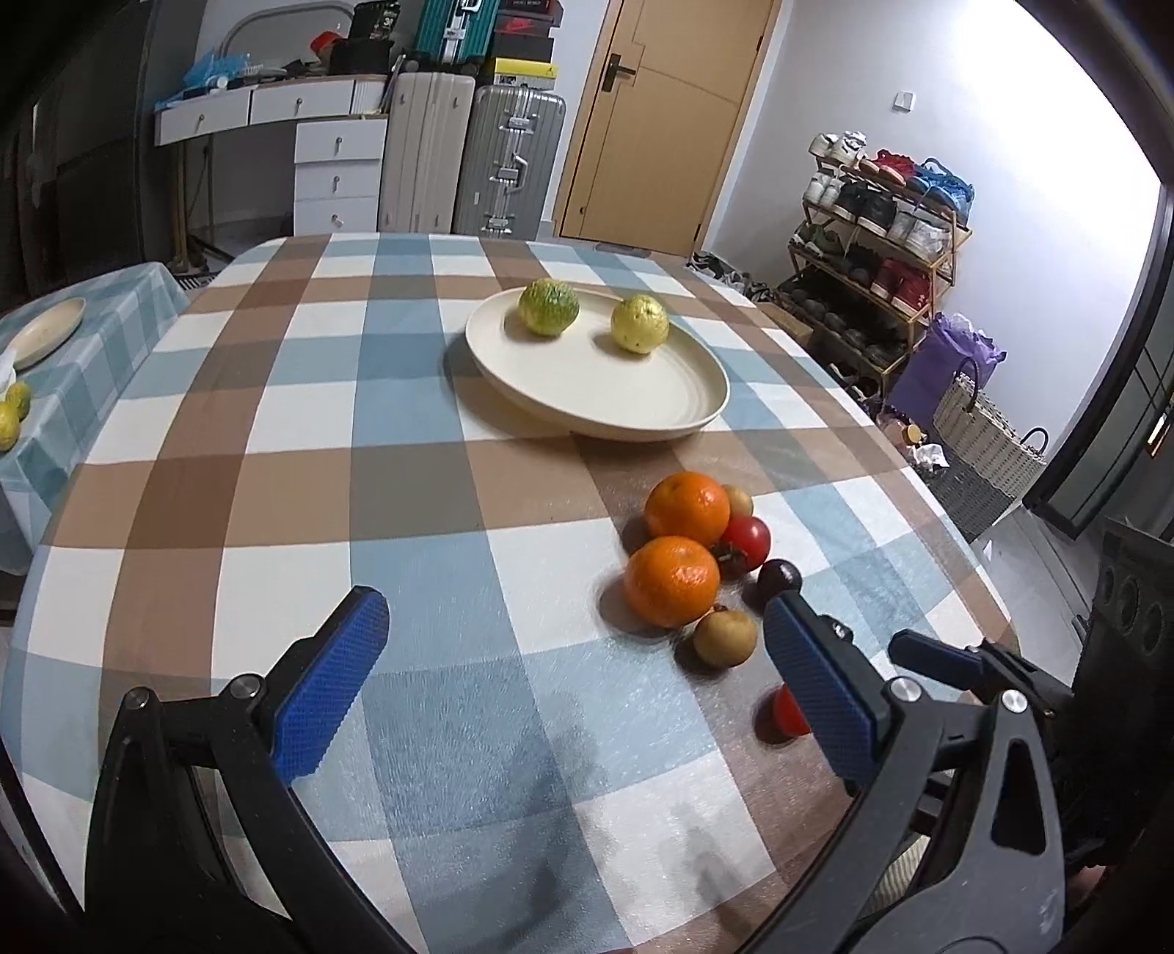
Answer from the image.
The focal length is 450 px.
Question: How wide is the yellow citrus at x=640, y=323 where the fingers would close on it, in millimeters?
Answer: 49 millimeters

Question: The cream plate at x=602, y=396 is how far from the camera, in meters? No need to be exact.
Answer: 0.32 meters

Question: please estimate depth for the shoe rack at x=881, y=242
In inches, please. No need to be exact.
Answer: 51 inches

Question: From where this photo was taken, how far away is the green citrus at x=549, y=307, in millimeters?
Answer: 333 millimeters

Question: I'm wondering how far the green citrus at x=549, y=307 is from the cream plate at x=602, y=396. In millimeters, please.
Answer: 84 millimeters

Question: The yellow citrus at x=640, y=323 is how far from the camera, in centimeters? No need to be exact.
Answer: 35 centimeters

